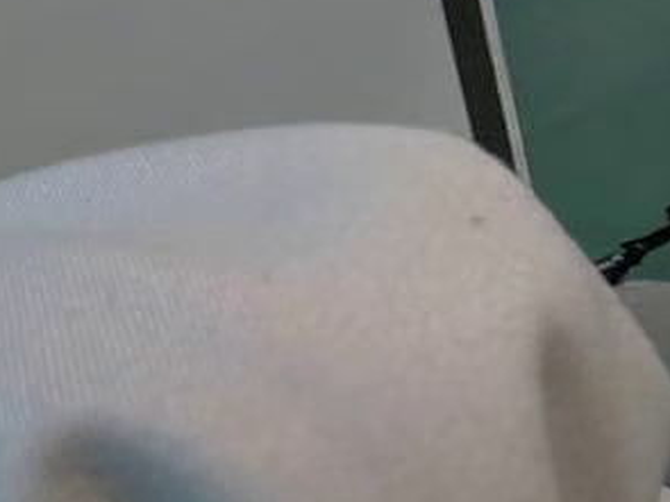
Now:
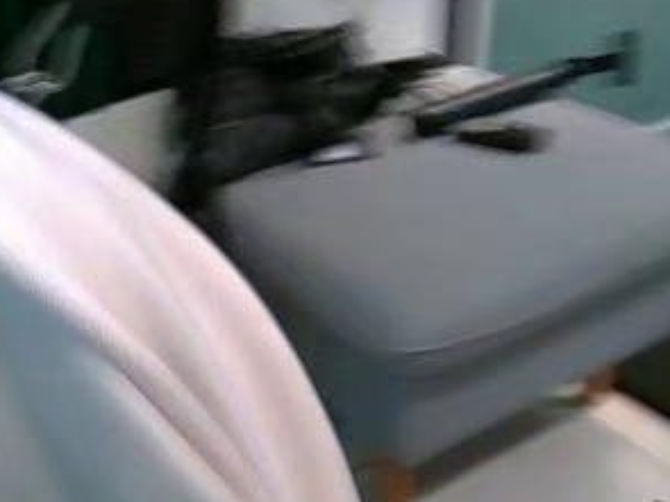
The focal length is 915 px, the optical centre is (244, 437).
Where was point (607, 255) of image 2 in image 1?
out of view
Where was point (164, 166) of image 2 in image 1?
hidden
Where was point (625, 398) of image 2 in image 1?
out of view
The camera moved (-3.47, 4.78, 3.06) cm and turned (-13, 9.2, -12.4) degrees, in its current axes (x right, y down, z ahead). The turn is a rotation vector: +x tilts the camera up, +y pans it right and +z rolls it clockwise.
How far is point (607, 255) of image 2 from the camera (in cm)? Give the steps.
In image 1: out of view, so can't triangulate
Depth by eye ≈ 91.3 cm
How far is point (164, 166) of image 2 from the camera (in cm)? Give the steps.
In image 1: hidden, so can't triangulate
Depth by eye ≈ 92.9 cm
